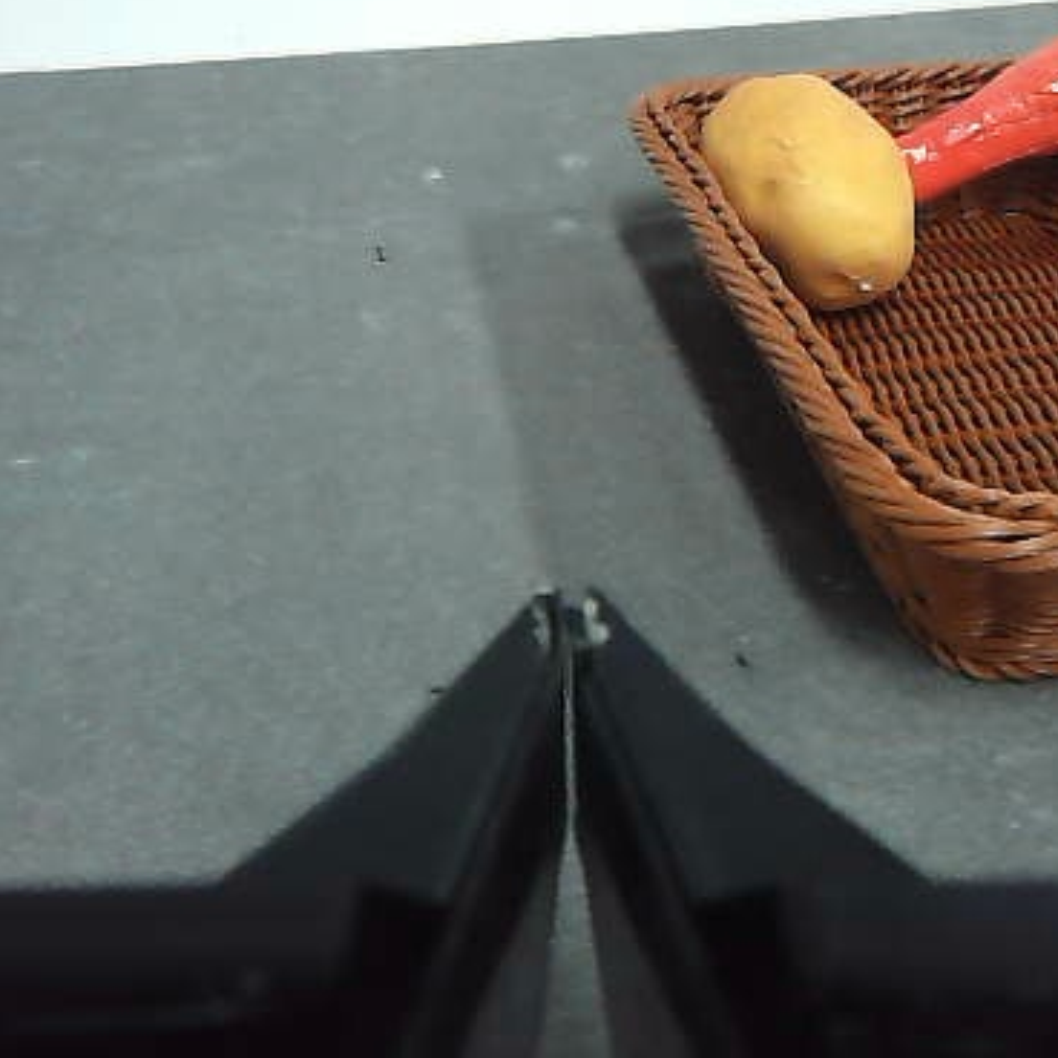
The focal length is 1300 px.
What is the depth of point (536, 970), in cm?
11.6
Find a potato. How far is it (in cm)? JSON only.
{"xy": [812, 168], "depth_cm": 40.6}
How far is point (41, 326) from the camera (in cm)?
46.2
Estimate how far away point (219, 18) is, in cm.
72.2
